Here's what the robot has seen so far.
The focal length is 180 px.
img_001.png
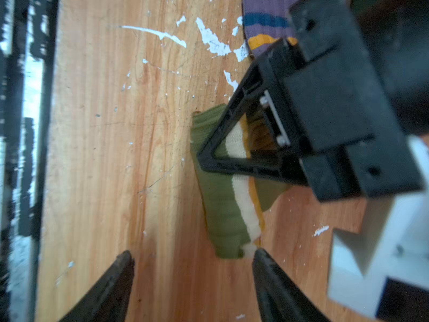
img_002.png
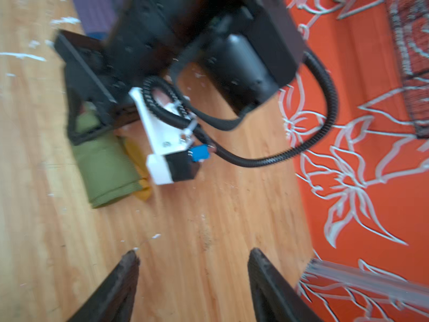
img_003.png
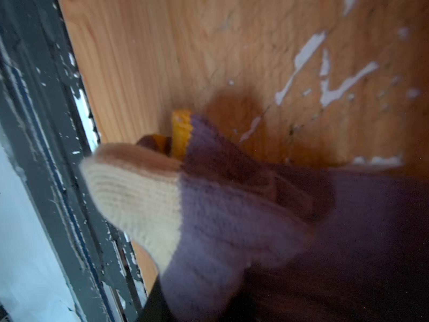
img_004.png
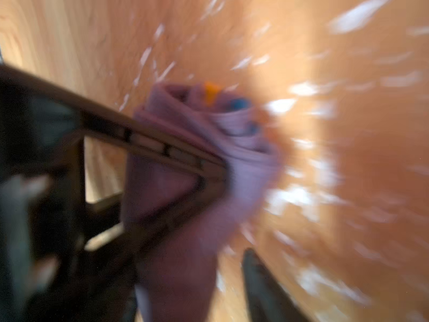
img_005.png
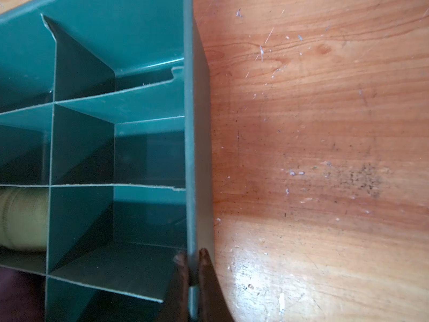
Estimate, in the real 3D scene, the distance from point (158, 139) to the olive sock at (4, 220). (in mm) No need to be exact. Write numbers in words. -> one hundred forty-three millimetres
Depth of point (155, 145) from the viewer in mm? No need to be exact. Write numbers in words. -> one hundred seventy-four millimetres
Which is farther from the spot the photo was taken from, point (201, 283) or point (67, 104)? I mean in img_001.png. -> point (201, 283)
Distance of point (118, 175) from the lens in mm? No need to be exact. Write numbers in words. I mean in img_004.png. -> one hundred twenty-four millimetres
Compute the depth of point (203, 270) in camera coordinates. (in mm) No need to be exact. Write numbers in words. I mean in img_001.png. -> one hundred seventy-four millimetres
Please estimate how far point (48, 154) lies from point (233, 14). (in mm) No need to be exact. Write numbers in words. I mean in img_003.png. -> one hundred sixty-two millimetres
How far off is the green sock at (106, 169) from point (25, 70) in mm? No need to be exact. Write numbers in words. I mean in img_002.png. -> one hundred thirty-nine millimetres
